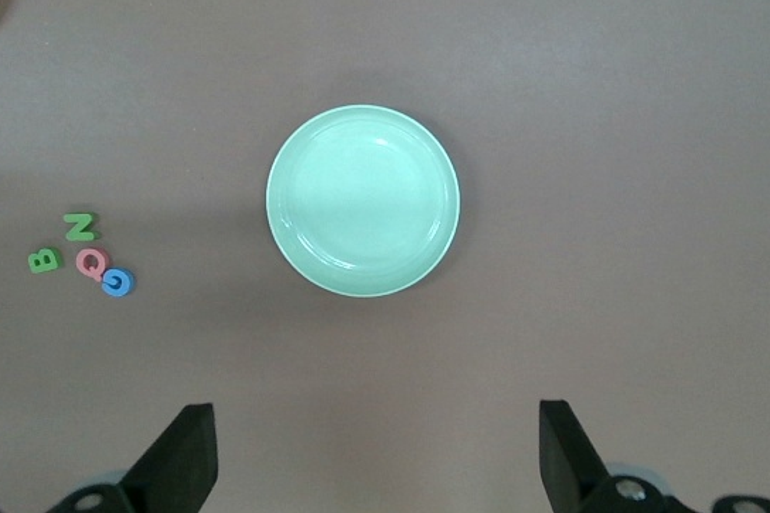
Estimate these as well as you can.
The estimated width of the pale green plate @ x=365, y=200 is 0.200 m.
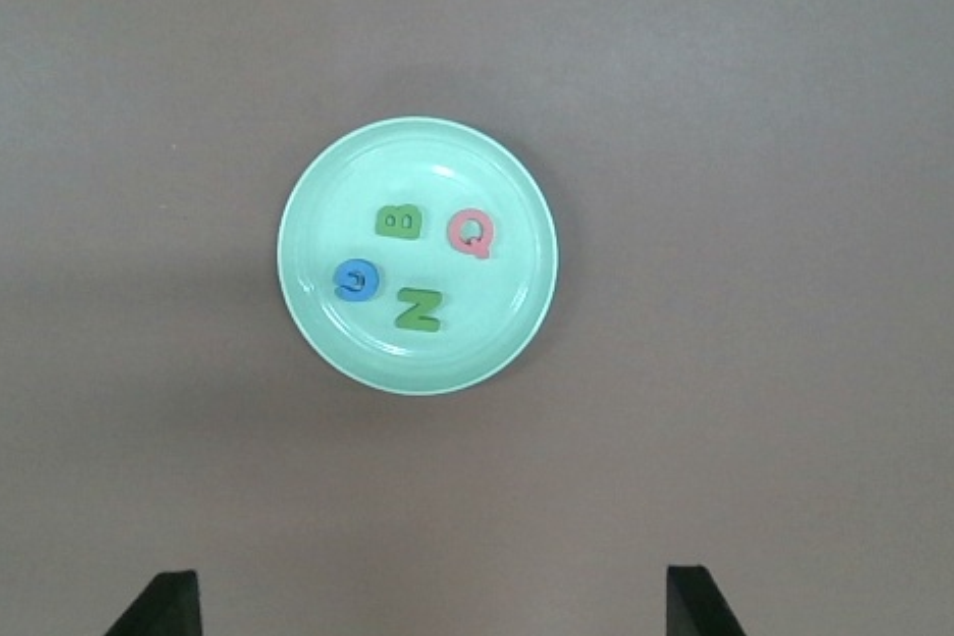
The estimated width of the green plate @ x=420, y=367 is 0.198 m.
